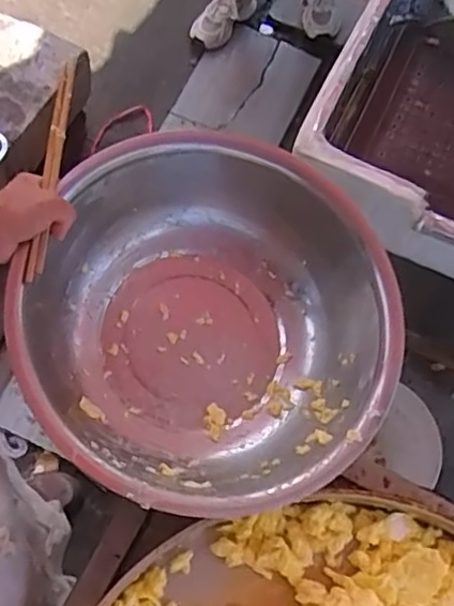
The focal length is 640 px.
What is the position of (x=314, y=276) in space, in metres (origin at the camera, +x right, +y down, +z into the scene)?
(0.099, -0.030, 0.744)

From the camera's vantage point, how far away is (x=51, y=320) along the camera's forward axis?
0.684m

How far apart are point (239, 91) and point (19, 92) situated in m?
0.668

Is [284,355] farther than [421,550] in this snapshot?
Yes

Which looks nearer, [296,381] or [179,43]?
[296,381]

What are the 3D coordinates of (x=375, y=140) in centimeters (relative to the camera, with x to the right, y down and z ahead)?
(19.8, -21.8, 87.9)

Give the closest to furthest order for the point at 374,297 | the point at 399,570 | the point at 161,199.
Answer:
the point at 399,570 < the point at 374,297 < the point at 161,199

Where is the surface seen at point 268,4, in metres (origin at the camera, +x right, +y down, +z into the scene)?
(0.127, -0.938, 2.034)

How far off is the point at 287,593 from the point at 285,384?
0.221m

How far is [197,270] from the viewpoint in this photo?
776 millimetres

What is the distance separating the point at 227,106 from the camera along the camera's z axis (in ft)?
6.079

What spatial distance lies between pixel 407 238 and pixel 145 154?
1.108ft

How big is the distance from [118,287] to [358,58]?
428 mm

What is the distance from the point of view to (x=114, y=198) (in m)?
0.723

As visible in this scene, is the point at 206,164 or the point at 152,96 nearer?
the point at 206,164

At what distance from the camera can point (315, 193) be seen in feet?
2.306

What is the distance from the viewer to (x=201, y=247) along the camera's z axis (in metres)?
0.779

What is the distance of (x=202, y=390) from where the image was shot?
28.67 inches

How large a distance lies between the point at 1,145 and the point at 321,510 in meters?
0.996

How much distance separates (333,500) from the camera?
641 millimetres

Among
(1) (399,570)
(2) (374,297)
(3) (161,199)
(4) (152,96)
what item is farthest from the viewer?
(4) (152,96)

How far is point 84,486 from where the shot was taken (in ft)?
4.384

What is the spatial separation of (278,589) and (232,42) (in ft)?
5.397
